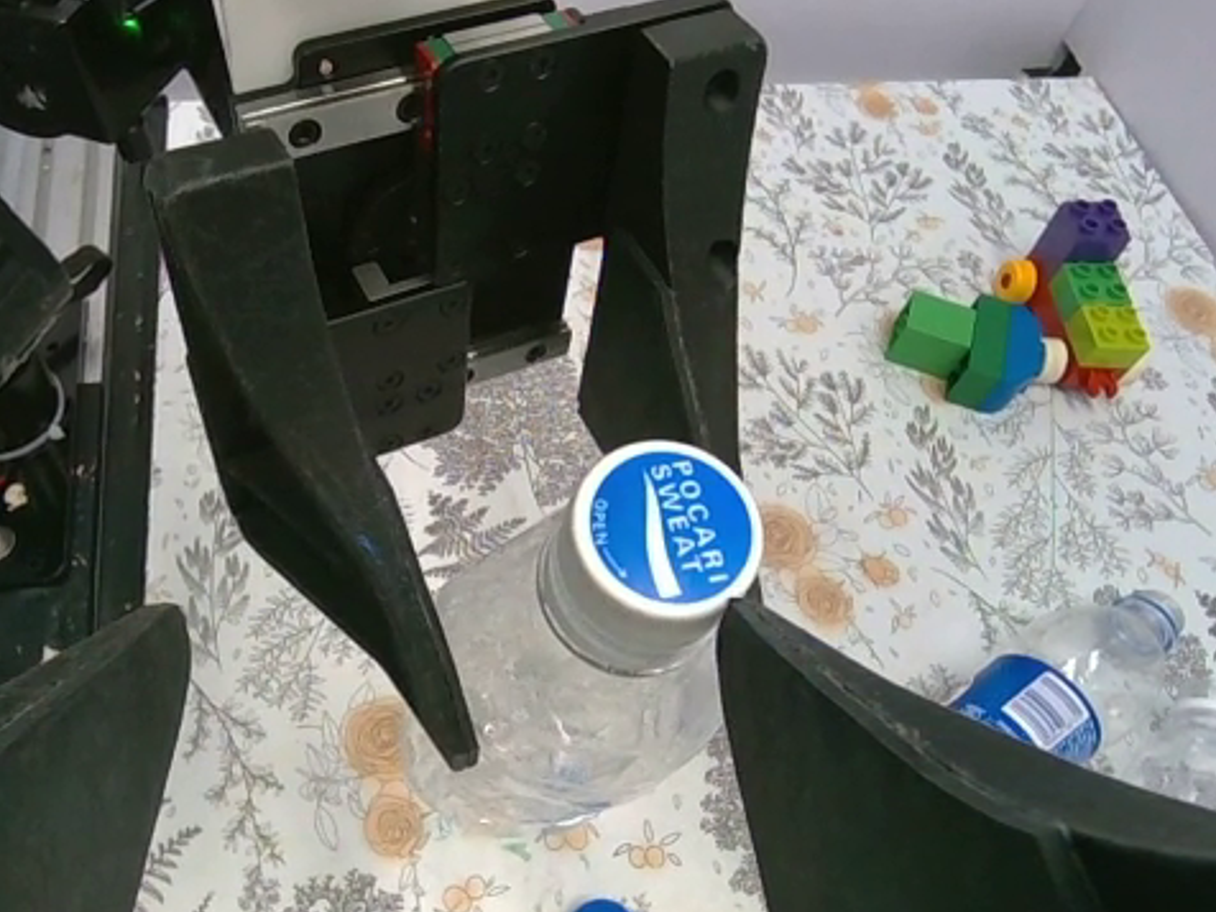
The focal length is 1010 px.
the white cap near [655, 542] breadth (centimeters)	2.7
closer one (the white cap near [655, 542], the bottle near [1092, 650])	white cap
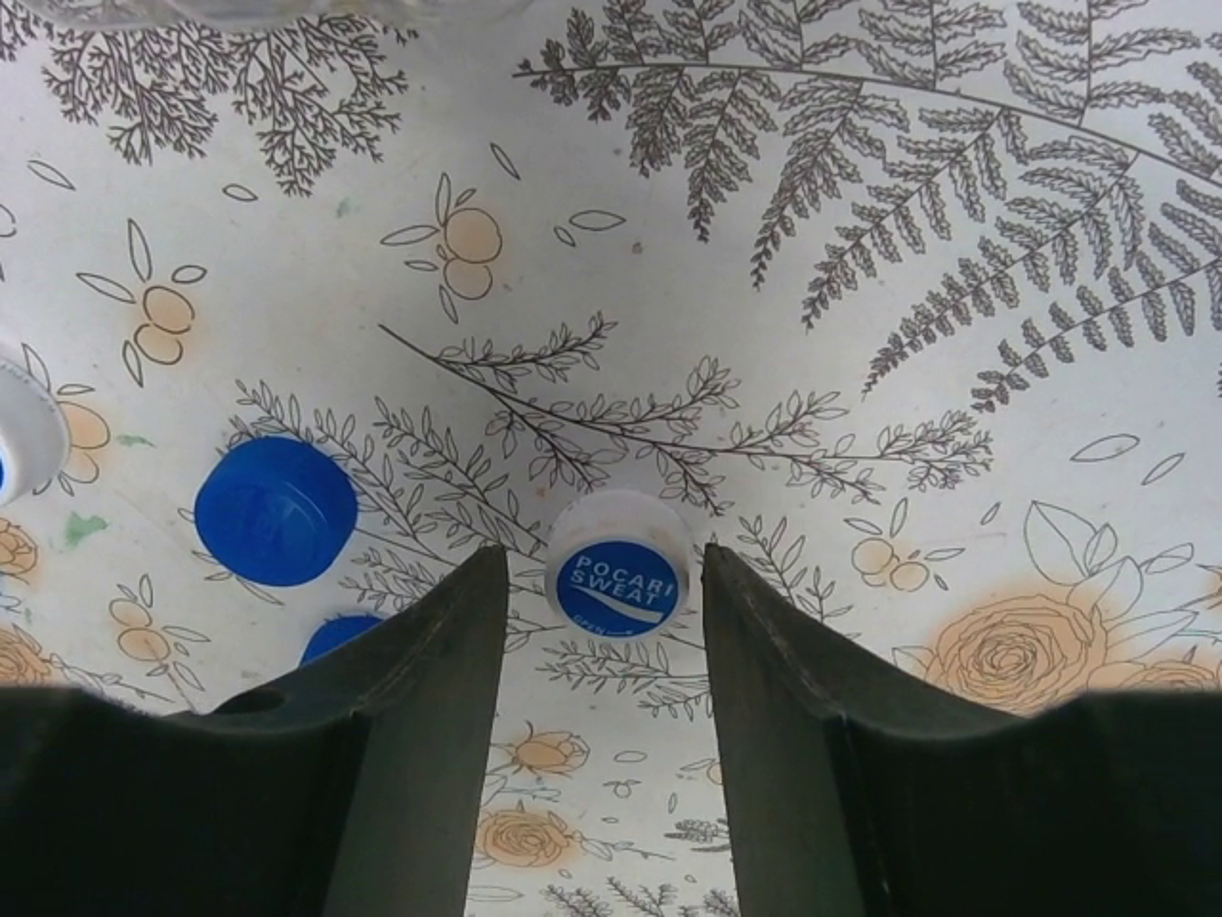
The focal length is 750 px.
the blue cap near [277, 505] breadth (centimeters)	2.9
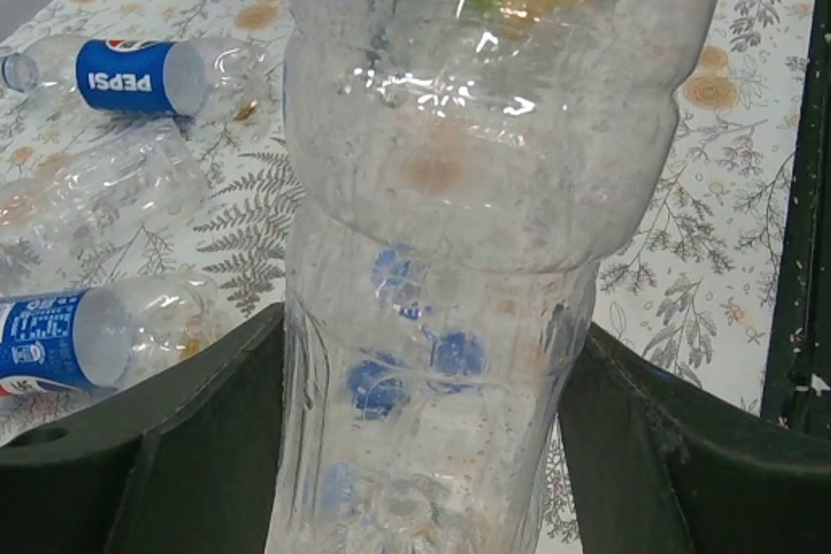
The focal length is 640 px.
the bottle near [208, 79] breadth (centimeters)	5.4
